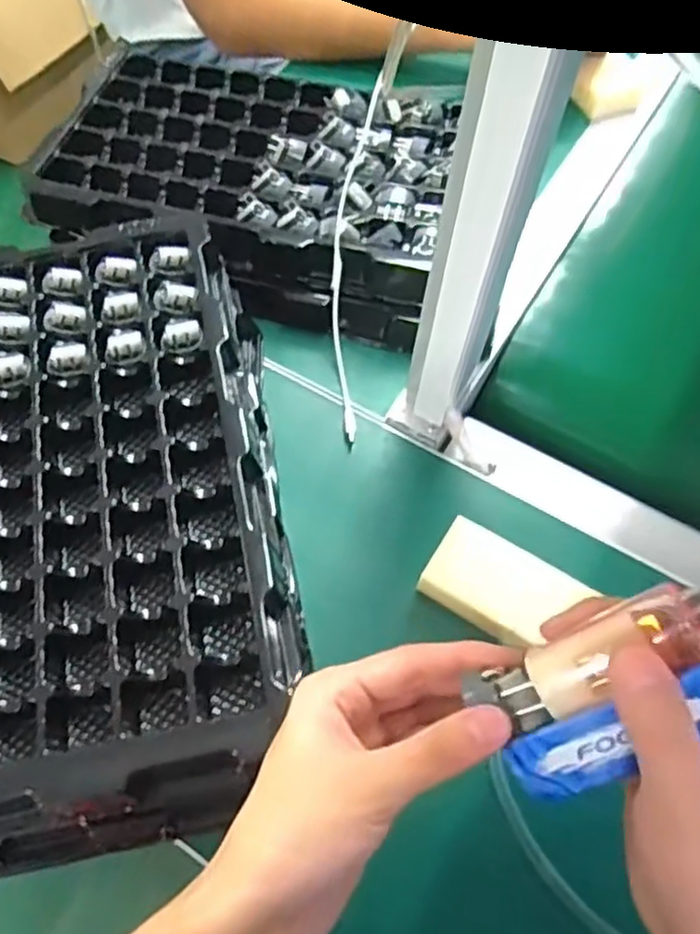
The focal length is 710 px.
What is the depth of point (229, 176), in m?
0.558
